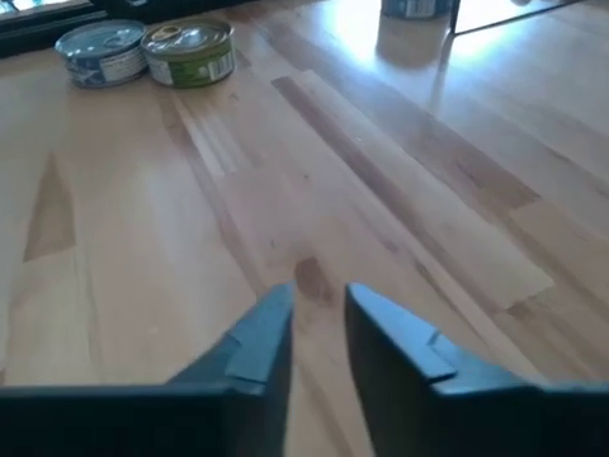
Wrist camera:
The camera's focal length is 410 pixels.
**Which one is less deep in the scene, the spot at (190, 278) or the spot at (136, 151)? Tell me briefly.**
Going with the spot at (190, 278).

**How far do you reckon the spot at (293, 244) is from the spot at (190, 278)? No need to be exact. Tell me briefly.**
Looks like 6 centimeters.

**Estimate how far from the lens the spot at (160, 291) is. No need to be exact. Tell me briefly.**
22 centimeters, roughly.

**Less than 60 centimeters from the camera: is that where the spot at (293, 244) is?**
Yes.

**Which one is closer to the lens, the spot at (41, 312) or the spot at (419, 28), in this image? Answer in a sentence.**
The spot at (41, 312) sits closer.

**In this picture, how far from the camera is the spot at (315, 222)? No need to be exact. Tell me briefly.**
Depth: 25 centimeters.

